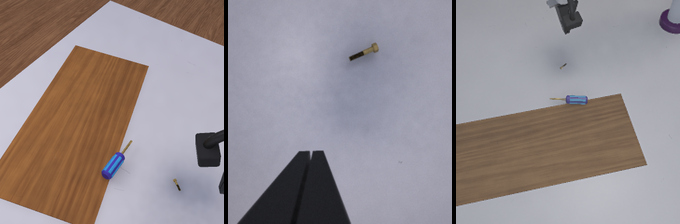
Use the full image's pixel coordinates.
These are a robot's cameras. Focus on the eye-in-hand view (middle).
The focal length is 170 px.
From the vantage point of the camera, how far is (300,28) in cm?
13.1

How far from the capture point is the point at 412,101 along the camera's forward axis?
15.3cm

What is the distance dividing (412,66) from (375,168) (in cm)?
10.2

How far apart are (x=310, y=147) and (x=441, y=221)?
17.4cm

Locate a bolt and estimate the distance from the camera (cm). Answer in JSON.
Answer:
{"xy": [365, 52], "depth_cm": 13.4}

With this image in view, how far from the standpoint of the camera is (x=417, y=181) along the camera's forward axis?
18.1 centimetres

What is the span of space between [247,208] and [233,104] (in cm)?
11.9

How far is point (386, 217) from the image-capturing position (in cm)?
19.5

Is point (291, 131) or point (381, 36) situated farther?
point (291, 131)

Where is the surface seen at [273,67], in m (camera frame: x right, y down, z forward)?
(-0.055, -0.036, 0.139)

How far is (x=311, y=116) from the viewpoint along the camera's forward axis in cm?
15.4

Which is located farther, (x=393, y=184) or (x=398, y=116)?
(x=393, y=184)

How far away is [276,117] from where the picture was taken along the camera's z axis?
0.153 meters

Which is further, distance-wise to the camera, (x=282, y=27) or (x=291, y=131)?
(x=291, y=131)

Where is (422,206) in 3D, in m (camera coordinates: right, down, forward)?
(0.090, 0.103, 0.192)

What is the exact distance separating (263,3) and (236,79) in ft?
0.207

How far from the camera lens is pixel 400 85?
148mm

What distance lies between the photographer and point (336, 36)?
0.440 ft
